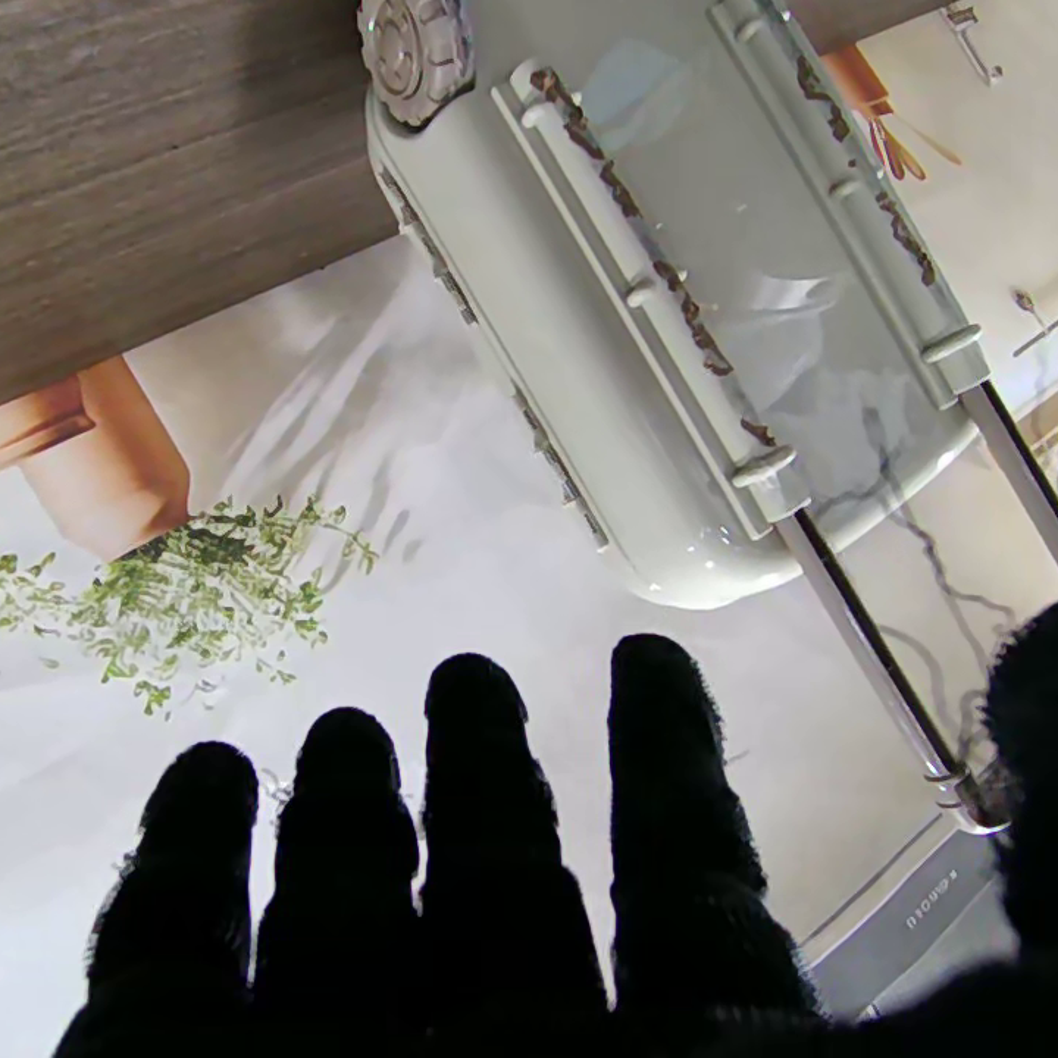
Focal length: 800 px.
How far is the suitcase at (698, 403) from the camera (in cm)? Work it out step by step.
True size: about 17.4 cm
Edge pixels: (560, 486), (935, 264)
Size in the image = sqrt((935 - 560)^2 + (486 - 264)^2) = 436 px
Distance = focal length * true size / size in the image = 800 * 17.4 / 436 = 31.9 cm
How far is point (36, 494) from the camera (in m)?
0.47
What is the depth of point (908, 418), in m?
0.32
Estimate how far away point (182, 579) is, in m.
0.48
